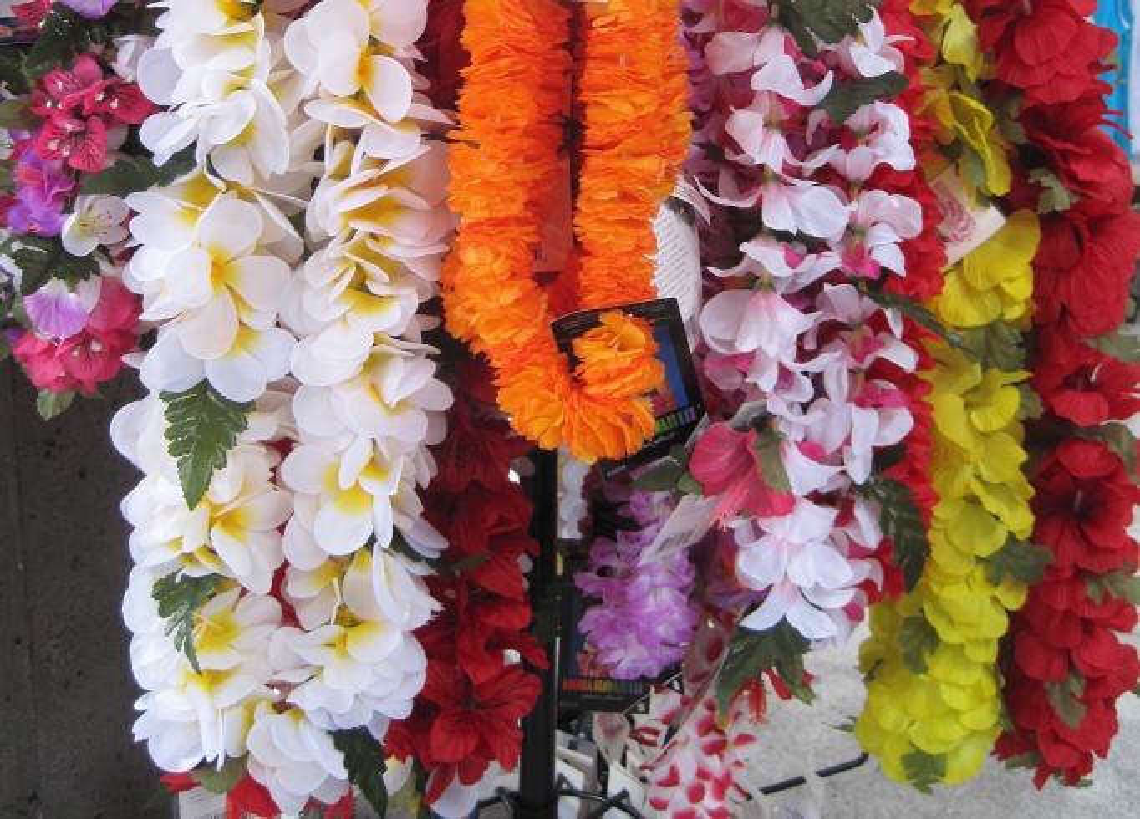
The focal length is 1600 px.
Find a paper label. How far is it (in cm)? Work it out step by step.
Location: (664, 398)
Edge pixels: (619, 305), (677, 443)
Size in the image = √((677 − 619)² + (443 − 305)²) = 150 px
Real size ≈ 8.5 cm
Distance = focal length × real size / size in the image = 1600 × 8.5 / 150 = 90.7 cm
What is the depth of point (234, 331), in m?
0.789
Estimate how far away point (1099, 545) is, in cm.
109.8
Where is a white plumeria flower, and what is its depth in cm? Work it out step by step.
Location: (204, 696)
Edge pixels: (154, 759), (278, 607)
Size in the image = √((278 − 154)² + (759 − 607)²) = 196 px
Real size ≈ 10.0 cm
Distance = focal length × real size / size in the image = 1600 × 10.0 / 196 = 81.6 cm
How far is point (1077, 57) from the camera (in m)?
0.999
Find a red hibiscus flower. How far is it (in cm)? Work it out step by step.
Location: (480, 712)
Edge pixels: (435, 721), (537, 701)
Size in the image = √((537 − 435)² + (721 − 701)²) = 104 px
Real size ≈ 5.8 cm
Distance = focal length × real size / size in the image = 1600 × 5.8 / 104 = 89.2 cm
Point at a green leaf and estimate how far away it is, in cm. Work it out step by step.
Location: (203, 435)
Edge pixels: (189, 507), (208, 381)
Size in the image = √((208 − 189)² + (507 − 381)²) = 127 px
Real size ≈ 6.2 cm
Distance = focal length × real size / size in the image = 1600 × 6.2 / 127 = 78.1 cm
